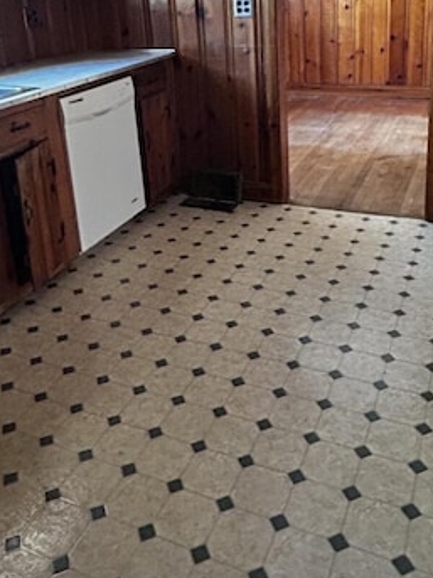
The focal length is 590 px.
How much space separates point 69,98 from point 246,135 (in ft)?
4.22

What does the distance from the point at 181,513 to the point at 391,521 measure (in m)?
0.57

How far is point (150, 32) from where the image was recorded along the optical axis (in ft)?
11.8

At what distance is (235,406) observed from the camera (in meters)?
2.17

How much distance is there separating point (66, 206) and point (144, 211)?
0.80 metres

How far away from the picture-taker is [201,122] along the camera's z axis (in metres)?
3.74

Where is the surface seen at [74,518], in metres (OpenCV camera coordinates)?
(-0.39, 0.60, 1.84)

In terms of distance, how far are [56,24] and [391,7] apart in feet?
12.6

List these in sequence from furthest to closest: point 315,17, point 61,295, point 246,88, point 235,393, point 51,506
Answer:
point 315,17 → point 246,88 → point 61,295 → point 235,393 → point 51,506

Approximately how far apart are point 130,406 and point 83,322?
24.1 inches

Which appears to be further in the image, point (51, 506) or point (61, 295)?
point (61, 295)

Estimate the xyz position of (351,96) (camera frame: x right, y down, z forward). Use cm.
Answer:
(145, -208, 604)

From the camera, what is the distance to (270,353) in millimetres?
2416

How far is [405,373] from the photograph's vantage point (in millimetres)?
2275

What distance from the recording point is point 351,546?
1717 mm

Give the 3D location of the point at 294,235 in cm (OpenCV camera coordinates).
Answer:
(43, -33, 331)

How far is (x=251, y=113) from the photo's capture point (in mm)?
3575

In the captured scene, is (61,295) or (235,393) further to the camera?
(61,295)

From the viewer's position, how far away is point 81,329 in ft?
8.68

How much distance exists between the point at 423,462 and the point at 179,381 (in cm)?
86

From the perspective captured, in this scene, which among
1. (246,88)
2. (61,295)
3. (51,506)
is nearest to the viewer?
(51,506)

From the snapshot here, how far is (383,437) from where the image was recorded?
6.64 ft

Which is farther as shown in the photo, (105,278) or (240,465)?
(105,278)
